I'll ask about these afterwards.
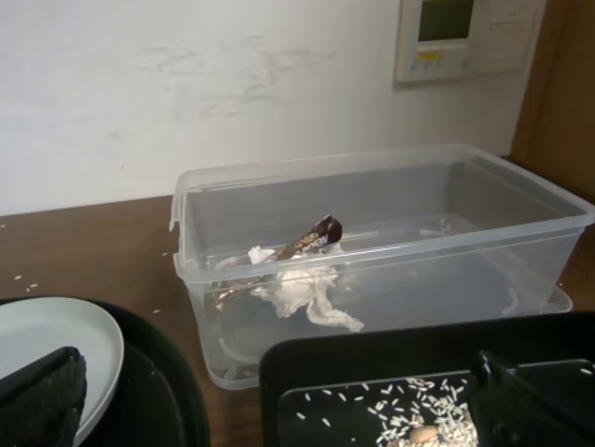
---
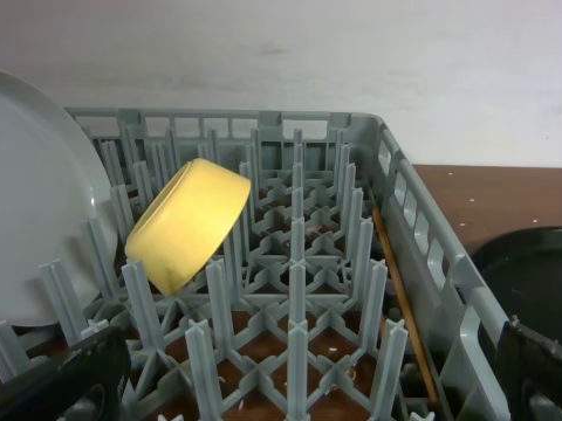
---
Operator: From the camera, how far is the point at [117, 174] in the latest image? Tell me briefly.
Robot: Close to 50.0 cm.
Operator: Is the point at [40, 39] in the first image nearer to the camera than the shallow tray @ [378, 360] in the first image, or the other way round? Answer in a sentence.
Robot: I'd say the shallow tray @ [378, 360] in the first image.
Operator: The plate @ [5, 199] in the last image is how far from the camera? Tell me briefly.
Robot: Close to 31.4 cm.
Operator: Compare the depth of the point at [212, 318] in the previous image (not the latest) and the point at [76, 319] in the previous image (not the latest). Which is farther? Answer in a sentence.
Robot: It would be the point at [76, 319] in the previous image (not the latest).
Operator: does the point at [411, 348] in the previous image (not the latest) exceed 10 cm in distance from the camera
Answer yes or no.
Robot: yes
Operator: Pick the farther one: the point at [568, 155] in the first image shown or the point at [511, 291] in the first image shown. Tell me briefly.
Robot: Farther: the point at [568, 155] in the first image shown
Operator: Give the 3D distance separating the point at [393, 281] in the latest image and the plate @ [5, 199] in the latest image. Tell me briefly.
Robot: Straight line: 32.7 cm.
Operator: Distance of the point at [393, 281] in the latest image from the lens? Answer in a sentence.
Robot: It's roughly 34.3 cm from the lens.
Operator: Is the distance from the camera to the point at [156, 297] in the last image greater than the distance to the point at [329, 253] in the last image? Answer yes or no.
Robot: no
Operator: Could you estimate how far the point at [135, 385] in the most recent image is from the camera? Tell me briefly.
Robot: Somewhere near 27.0 cm.
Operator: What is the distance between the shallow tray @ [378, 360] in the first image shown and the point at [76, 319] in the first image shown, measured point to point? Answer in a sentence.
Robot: My estimate is 26.0 cm.
